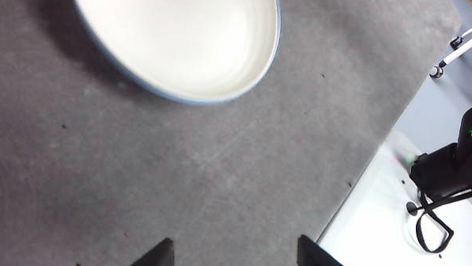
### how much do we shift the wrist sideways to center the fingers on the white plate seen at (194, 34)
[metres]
Looks like 0.046 metres to the left.

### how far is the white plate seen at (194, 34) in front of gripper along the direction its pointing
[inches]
12.0 inches.

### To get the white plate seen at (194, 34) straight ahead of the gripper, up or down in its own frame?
It's up.

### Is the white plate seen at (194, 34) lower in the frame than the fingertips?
No.

